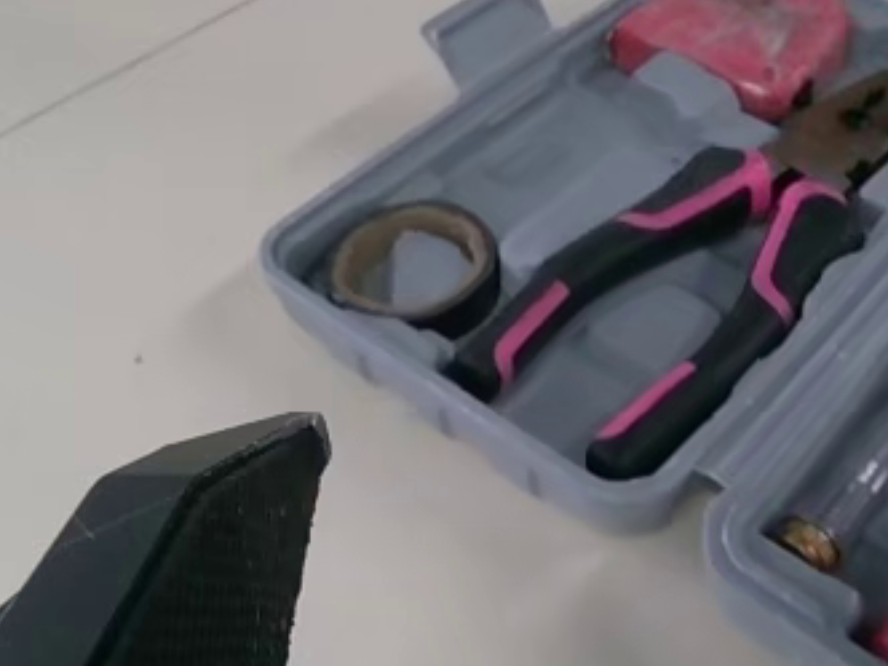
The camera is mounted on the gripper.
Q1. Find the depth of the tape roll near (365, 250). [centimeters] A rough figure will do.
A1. In this image, the depth of the tape roll near (365, 250) is roughly 26 centimeters.

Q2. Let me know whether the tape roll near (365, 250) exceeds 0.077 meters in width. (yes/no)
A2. No

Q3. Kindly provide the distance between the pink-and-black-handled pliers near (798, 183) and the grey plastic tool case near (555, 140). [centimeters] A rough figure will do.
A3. Straight-line distance, the pink-and-black-handled pliers near (798, 183) to the grey plastic tool case near (555, 140): 7 centimeters.

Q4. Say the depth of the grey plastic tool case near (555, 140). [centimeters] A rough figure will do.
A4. The grey plastic tool case near (555, 140) has a depth from the camera of 29 centimeters.

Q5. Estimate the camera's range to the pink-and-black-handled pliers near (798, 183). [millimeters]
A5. The pink-and-black-handled pliers near (798, 183) has a depth from the camera of 264 millimeters.

